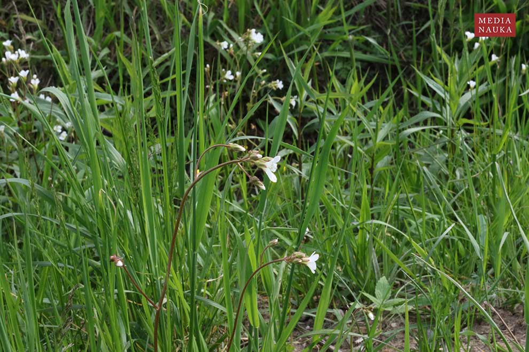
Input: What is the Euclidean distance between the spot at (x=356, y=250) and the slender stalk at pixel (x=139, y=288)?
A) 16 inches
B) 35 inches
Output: A
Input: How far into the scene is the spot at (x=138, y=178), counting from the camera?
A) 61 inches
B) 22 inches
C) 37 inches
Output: C
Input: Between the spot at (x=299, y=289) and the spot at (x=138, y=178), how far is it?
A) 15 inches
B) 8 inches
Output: A
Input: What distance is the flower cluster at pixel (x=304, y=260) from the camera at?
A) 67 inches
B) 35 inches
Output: B
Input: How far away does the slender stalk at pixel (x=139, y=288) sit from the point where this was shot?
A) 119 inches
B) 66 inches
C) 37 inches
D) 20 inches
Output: C
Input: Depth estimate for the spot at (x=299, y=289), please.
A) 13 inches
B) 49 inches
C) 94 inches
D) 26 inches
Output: B
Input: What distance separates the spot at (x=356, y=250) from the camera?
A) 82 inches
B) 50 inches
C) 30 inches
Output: B
